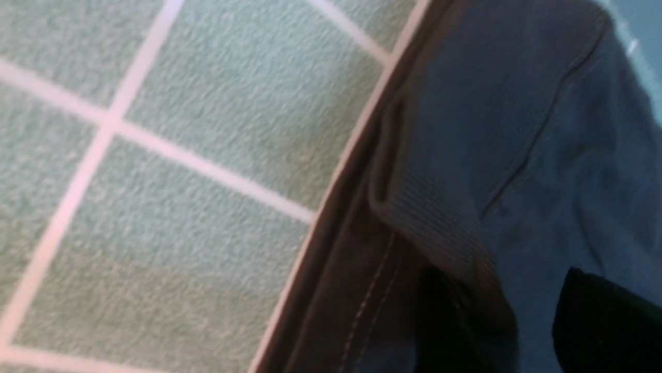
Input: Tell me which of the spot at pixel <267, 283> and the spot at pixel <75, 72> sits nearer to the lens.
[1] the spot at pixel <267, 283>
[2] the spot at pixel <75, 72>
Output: [2] the spot at pixel <75, 72>
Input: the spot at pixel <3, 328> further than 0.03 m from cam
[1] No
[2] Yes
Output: [2] Yes
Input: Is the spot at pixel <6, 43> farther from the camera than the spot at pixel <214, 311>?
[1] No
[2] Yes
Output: [1] No
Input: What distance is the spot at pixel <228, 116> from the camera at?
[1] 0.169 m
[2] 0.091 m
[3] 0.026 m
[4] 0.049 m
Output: [2] 0.091 m
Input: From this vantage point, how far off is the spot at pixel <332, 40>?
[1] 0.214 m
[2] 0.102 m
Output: [2] 0.102 m
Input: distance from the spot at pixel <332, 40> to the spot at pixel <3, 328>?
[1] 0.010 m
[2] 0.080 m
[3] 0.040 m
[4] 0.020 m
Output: [2] 0.080 m
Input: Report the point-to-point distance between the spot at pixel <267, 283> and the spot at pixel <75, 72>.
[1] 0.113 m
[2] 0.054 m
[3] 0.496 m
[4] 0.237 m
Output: [2] 0.054 m
